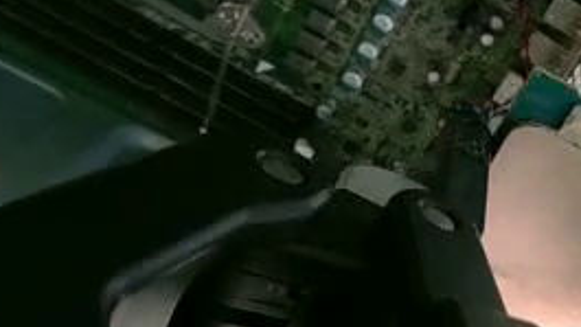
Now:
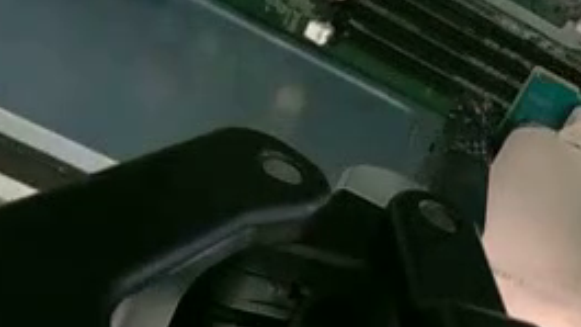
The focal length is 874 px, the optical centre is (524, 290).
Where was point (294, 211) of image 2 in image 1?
on the gripper
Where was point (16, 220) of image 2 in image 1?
on the gripper
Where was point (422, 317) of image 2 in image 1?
on the gripper
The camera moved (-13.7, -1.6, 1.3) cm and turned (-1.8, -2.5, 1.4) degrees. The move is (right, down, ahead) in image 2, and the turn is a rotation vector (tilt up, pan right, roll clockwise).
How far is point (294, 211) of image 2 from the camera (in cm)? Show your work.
Same point in image 1: it moves with the camera, so can't triangulate
Depth ~ 9.9 cm
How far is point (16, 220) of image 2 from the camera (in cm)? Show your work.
Same point in image 1: it moves with the camera, so can't triangulate
Depth ~ 7.9 cm
